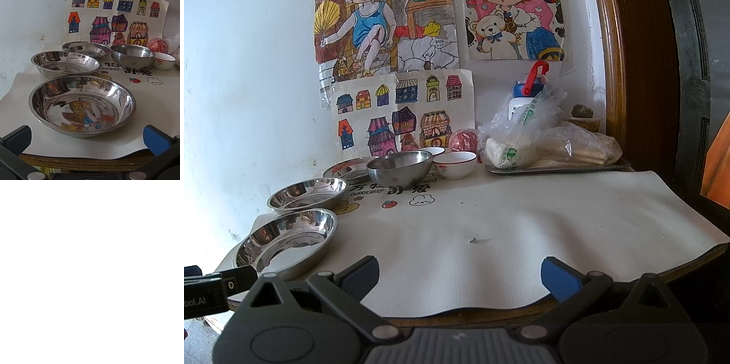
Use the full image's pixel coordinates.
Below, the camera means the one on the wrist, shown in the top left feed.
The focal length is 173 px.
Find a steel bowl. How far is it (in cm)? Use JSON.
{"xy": [132, 57], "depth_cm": 40.4}
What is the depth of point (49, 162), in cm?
19.0
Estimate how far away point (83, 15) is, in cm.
58.2
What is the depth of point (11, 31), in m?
0.608
